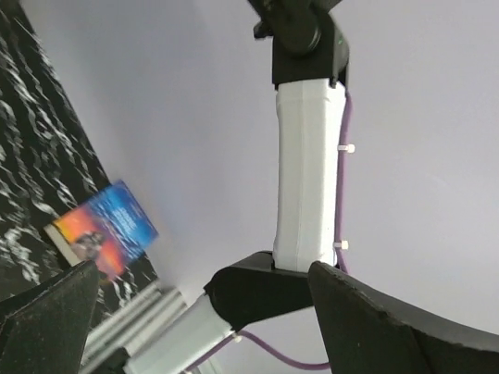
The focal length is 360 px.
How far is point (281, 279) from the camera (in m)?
0.34
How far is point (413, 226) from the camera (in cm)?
58.7
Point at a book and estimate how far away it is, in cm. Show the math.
Location: (108, 230)
Endpoints: (83, 204), (125, 266)
Apparent size = sqrt((125 - 83)**2 + (266 - 204)**2) = 75 px
True size ~ 14.5 cm
Depth = focal length * true size / apparent size = 360 * 14.5 / 75 = 69.6 cm
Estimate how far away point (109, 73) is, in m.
0.73
